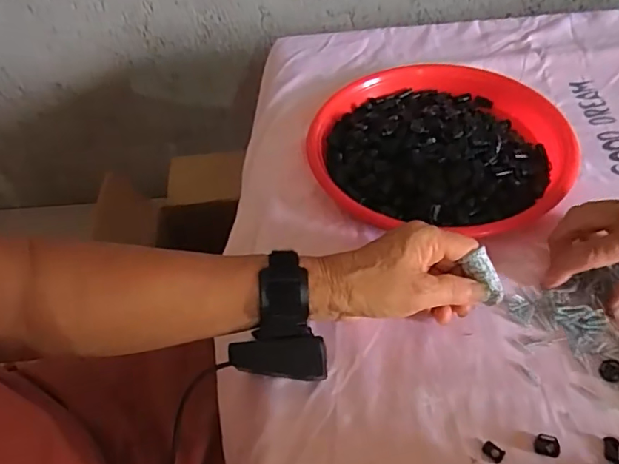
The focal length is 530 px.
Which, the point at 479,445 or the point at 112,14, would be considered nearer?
the point at 479,445

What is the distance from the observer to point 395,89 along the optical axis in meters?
0.608

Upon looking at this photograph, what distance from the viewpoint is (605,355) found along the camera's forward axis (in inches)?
15.37

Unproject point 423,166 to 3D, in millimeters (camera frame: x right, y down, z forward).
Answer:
(105, -60, 486)

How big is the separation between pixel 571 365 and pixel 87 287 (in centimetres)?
35.1

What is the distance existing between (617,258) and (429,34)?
0.422 meters

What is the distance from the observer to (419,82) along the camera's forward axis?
1.992ft

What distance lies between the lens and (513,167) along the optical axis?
0.501m

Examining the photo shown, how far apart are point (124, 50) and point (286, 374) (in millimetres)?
746

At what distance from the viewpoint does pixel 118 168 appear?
1124 millimetres

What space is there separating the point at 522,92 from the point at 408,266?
308 mm

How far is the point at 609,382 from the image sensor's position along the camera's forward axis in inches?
14.93

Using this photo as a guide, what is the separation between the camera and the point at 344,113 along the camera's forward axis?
0.588 meters

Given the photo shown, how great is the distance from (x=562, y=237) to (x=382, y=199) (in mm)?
153

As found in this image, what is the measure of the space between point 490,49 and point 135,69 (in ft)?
2.061

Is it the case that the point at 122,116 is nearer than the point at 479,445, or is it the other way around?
the point at 479,445

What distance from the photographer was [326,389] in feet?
1.284

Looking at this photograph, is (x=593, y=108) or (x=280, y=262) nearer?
(x=280, y=262)

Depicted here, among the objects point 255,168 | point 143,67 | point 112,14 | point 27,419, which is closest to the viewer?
point 27,419

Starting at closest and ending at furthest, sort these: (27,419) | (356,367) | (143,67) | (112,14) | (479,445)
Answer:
(27,419) < (479,445) < (356,367) < (112,14) < (143,67)

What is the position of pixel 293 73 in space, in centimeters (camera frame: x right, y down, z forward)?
(-2.0, -19.5, 65.3)

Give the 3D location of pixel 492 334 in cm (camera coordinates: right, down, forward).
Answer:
(14.2, 7.9, 41.1)

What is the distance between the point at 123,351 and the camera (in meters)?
0.387
